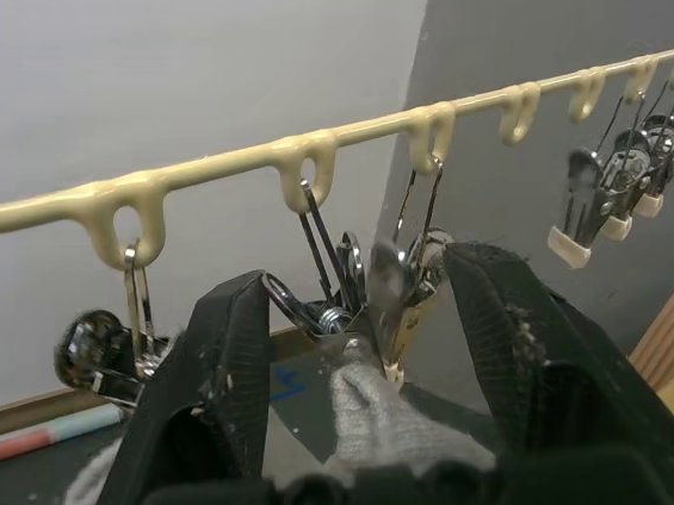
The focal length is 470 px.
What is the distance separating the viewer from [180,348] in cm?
7.8

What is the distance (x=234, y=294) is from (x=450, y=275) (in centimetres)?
4.7

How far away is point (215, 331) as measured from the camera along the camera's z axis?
0.080 meters

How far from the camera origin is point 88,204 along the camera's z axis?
81mm

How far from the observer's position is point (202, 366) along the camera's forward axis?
72mm

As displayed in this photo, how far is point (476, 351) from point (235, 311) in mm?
45

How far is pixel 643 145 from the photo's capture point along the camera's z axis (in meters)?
0.200

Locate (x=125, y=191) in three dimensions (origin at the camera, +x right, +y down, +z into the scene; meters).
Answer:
(-0.038, -0.011, 0.083)

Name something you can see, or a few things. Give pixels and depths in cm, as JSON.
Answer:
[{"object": "clip", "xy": [351, 301], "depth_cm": 12.3}]

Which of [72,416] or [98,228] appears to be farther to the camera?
[72,416]

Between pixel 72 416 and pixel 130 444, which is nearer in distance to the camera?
pixel 130 444

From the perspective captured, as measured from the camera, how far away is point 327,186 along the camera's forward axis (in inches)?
4.39

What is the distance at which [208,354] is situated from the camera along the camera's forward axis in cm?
7.5

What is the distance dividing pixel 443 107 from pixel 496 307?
0.077 metres

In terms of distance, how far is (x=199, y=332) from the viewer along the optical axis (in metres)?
0.080

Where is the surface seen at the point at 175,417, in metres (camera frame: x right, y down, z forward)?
(-0.022, 0.023, 0.065)

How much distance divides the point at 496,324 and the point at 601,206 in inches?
6.04
